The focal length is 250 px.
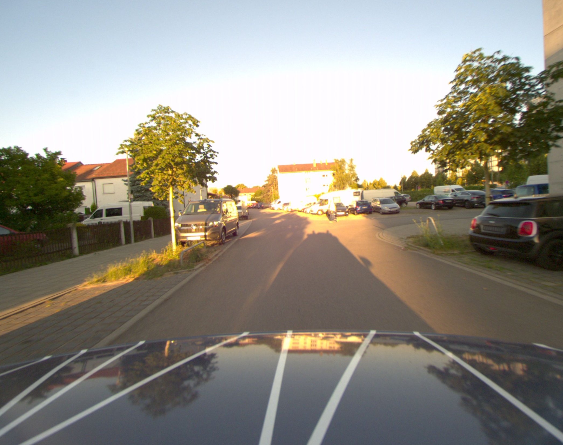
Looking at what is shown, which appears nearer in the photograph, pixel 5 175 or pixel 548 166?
pixel 548 166

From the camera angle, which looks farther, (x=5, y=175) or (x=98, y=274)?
(x=5, y=175)

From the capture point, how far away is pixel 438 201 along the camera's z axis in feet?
72.4

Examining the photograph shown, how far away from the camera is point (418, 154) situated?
800cm

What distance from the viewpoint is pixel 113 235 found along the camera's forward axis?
11.3 m

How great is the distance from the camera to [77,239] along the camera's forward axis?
30.4 feet

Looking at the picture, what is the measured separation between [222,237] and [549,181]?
45.5ft

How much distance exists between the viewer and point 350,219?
21517mm

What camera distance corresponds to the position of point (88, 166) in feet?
116

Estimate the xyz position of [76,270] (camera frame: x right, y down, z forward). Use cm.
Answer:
(-601, 138, 757)

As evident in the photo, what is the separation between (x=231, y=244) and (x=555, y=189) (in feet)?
45.3

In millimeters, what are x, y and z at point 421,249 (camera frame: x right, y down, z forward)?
(4345, 821, 7515)

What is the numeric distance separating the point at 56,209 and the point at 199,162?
11.4 meters

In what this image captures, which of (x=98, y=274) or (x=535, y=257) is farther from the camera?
(x=98, y=274)

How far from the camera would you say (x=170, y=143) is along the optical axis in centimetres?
636

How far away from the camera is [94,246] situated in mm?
10089

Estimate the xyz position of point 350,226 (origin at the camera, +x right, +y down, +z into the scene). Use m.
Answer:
(4.53, 0.25, 15.92)

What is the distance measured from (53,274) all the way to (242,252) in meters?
5.35

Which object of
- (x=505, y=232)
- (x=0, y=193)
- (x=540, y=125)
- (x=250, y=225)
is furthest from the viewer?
(x=250, y=225)

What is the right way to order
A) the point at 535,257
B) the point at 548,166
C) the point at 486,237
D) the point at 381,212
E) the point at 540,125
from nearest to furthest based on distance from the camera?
the point at 535,257 < the point at 486,237 < the point at 540,125 < the point at 548,166 < the point at 381,212

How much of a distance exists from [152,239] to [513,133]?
1638cm

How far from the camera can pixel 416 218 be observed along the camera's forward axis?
707 inches

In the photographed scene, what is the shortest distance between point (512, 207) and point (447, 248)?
2017 millimetres
